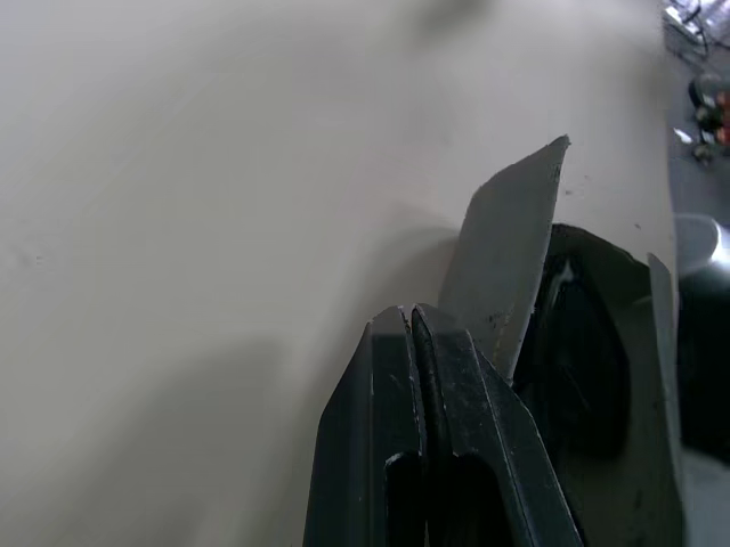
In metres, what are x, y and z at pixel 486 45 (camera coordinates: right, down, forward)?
(0.064, -0.122, 0.235)

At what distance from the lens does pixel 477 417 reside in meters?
0.062

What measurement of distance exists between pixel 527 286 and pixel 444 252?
64 mm

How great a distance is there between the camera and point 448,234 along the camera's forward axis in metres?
0.166

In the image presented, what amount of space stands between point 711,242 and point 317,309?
39.0 centimetres

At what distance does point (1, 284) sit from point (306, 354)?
0.080 metres

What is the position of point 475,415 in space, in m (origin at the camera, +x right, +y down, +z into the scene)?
(0.015, 0.019, 0.062)

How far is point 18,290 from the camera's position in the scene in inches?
4.47

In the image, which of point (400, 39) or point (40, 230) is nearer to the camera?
point (40, 230)

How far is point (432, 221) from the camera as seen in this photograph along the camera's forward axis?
0.546 ft

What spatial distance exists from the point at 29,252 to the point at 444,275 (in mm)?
123

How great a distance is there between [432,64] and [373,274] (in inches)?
4.77

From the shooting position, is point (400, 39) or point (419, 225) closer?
point (419, 225)

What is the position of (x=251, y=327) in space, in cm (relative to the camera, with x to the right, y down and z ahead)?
(-3.2, 1.5, 12.7)

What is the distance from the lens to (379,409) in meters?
0.064

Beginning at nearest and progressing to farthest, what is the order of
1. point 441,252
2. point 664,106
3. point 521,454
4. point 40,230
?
1. point 521,454
2. point 40,230
3. point 441,252
4. point 664,106

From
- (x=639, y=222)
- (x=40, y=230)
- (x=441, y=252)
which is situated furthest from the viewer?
(x=639, y=222)

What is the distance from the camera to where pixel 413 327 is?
0.271 feet

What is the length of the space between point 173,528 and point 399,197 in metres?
0.122

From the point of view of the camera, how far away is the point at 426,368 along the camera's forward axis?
0.070 meters

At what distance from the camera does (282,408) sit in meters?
0.119

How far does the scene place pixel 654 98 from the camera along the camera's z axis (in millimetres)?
271

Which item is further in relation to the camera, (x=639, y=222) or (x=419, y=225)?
(x=639, y=222)
